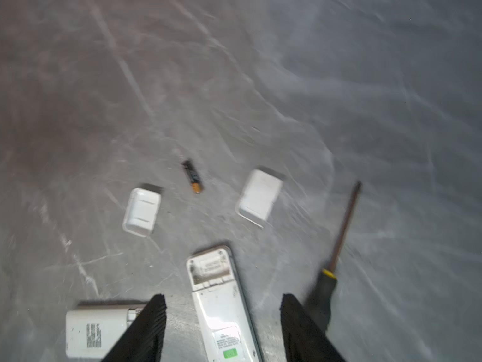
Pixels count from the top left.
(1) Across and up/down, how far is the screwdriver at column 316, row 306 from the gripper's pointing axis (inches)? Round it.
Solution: 4 in right, 5 in down
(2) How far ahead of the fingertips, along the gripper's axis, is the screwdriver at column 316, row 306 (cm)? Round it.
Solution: about 8 cm
